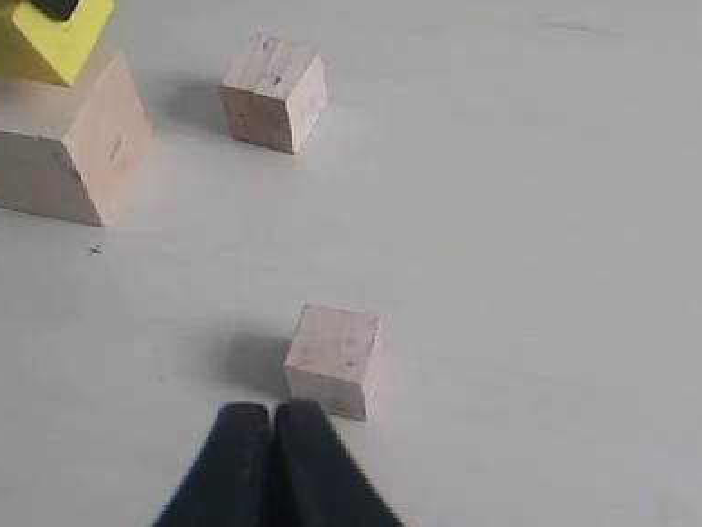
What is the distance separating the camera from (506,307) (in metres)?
0.489

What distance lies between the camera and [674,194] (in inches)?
20.66

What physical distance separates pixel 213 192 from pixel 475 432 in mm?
222

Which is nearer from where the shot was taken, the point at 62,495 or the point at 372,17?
the point at 62,495

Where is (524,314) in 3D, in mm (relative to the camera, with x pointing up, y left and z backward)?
(-27, -91, -486)

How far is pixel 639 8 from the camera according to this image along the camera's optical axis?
2.030ft

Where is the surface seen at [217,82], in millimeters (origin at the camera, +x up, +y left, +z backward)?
(128, 94, -616)

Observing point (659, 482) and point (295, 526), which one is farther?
point (659, 482)

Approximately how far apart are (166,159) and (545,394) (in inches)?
11.04

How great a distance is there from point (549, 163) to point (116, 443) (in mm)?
298

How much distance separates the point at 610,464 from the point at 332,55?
33.0 cm

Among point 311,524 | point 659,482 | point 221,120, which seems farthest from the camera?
point 221,120

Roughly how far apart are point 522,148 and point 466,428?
0.621 feet

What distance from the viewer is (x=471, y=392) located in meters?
0.462

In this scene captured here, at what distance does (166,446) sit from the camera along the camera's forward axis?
0.457 m

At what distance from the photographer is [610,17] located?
61.7cm

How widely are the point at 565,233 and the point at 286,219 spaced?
16.1 centimetres

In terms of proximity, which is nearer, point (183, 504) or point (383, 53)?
point (183, 504)

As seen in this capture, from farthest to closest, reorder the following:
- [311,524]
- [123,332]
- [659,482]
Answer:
[123,332], [659,482], [311,524]

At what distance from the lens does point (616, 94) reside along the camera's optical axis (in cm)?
57.4

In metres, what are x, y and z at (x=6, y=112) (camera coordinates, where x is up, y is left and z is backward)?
(0.087, 0.199, -0.497)

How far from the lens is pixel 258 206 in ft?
1.791

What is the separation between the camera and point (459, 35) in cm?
62.0
